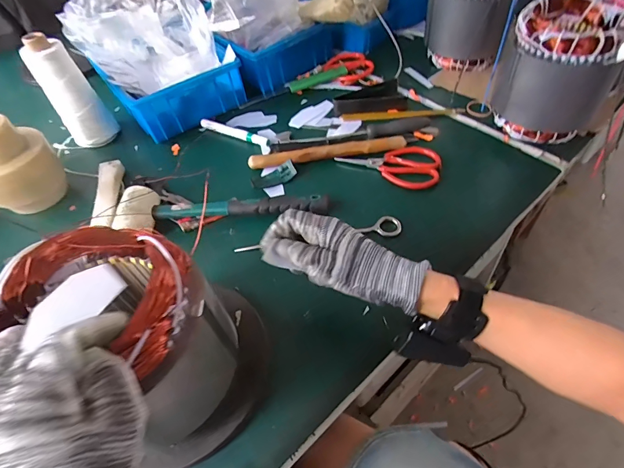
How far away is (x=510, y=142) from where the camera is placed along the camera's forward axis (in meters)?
0.58

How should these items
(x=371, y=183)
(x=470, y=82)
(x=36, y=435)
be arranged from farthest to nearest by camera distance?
1. (x=470, y=82)
2. (x=371, y=183)
3. (x=36, y=435)

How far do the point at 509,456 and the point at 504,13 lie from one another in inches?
40.96

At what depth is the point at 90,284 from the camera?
0.861 ft

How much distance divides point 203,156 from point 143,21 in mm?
302

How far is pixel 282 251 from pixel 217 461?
20.0 cm

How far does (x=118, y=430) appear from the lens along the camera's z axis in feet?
0.70

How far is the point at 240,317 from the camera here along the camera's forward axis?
0.44 metres

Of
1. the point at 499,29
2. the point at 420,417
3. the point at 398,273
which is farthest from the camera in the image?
the point at 420,417

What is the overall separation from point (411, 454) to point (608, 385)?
29.0 cm

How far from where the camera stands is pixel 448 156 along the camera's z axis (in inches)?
22.36

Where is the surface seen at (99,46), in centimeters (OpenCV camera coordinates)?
(-36.0, -32.2, 67.1)

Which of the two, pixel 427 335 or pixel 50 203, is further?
pixel 50 203

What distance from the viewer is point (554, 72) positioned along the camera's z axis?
48.0 cm

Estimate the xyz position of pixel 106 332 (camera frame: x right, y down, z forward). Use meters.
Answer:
(-0.126, 0.061, 0.243)

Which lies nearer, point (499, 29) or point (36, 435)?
point (36, 435)

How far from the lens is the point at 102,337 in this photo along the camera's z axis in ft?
0.79

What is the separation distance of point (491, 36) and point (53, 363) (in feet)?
2.51

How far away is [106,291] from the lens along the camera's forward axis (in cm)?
26.9

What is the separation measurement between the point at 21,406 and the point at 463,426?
1.05 m

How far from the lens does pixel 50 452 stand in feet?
0.65

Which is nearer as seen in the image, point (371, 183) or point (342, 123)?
point (371, 183)

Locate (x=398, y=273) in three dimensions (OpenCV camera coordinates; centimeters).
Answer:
(7.4, 3.3, 31.2)
